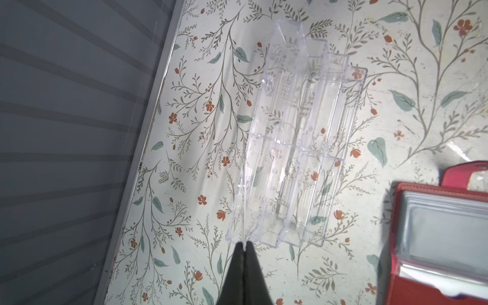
Query: Lateral offset, tool tip to the red card holder at pixel (407,292) in m? Positive means left.
Result: -0.182
Query: Robot, how far forward along the gripper's axis is the red card holder at pixel (407,292) from your fingertips in m?
Result: 0.041
